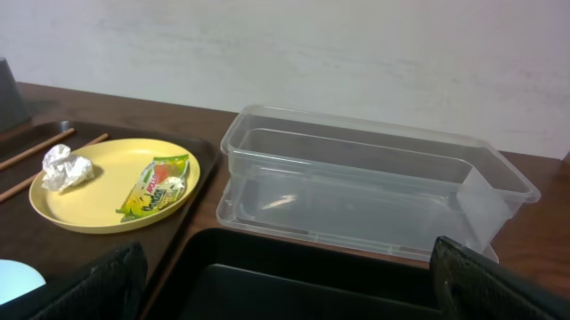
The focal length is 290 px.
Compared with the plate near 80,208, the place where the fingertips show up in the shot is lower.
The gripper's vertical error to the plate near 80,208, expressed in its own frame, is 11.4cm down.
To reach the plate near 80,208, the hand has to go left.
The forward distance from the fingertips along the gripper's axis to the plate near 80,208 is 19.7cm.
